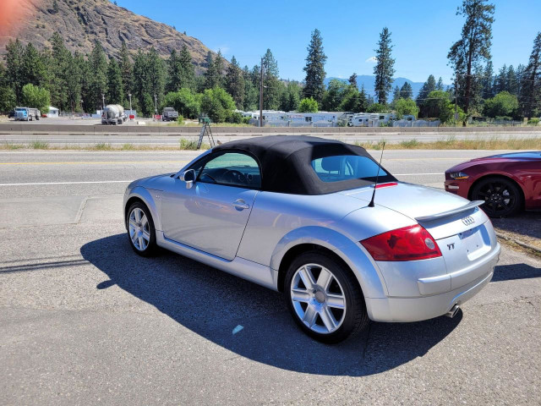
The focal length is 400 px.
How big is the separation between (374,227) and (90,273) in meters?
3.20

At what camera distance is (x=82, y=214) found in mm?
6902

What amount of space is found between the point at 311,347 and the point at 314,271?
564mm

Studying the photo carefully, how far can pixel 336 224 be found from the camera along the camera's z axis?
9.45ft

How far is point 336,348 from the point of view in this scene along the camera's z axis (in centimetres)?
296

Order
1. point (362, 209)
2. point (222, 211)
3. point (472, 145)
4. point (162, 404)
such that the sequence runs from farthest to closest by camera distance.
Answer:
point (472, 145) → point (222, 211) → point (362, 209) → point (162, 404)

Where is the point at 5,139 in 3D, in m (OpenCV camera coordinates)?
(-15.72, -3.74, 23.62)

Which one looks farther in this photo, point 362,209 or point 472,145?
point 472,145

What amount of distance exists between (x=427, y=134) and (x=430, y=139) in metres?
11.5

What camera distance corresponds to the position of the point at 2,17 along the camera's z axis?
1.66m

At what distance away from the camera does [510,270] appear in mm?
4594

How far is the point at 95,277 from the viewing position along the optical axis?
4.24m

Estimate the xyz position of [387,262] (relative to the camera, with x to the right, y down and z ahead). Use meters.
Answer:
(0.78, 0.40, 2.66)

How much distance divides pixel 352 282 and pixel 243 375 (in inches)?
38.3

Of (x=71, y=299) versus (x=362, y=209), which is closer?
(x=362, y=209)

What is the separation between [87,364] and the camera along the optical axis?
2738 millimetres

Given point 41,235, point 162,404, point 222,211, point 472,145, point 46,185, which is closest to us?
point 162,404

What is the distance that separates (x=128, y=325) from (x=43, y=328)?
26.0 inches

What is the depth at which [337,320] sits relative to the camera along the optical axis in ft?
9.71

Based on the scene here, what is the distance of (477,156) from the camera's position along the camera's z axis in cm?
1773

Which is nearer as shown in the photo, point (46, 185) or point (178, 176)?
point (178, 176)

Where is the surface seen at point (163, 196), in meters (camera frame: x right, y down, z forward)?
(-1.19, -0.07, 4.42)

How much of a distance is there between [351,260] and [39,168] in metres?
11.7
